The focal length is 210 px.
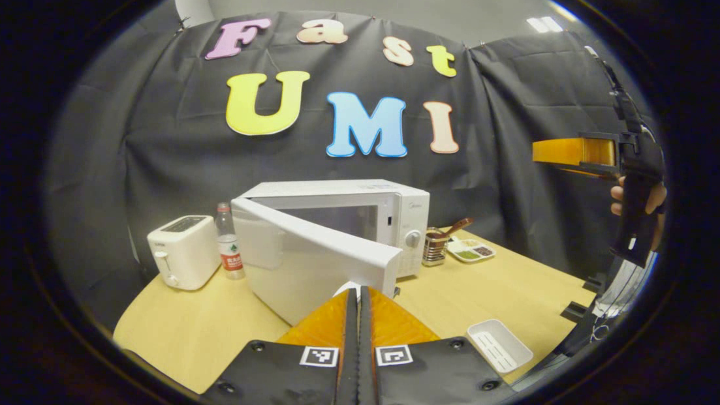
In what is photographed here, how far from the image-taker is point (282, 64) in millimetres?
651

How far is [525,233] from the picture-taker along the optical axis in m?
0.842

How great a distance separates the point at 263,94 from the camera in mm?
649

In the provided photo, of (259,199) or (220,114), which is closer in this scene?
(259,199)

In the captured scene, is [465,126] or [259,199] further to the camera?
[465,126]

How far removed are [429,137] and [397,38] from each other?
2.186 ft

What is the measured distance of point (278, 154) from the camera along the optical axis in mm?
716

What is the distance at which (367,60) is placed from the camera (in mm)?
759

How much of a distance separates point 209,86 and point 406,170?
97.6cm

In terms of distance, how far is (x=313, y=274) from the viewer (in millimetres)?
195

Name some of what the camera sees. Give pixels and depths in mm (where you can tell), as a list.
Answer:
- wooden table (500, 282): 457 mm
- white tray (499, 345)
- toaster (183, 251): 348 mm
- microwave oven (356, 217): 524 mm

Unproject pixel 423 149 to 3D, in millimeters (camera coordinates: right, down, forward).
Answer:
(301, -286, 927)

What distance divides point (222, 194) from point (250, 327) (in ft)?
1.839

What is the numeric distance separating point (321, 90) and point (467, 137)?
823 mm

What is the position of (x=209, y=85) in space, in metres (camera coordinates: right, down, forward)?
(-0.619, -0.536, 0.554)

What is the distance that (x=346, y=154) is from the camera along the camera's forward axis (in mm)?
819

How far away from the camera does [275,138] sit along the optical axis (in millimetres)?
697
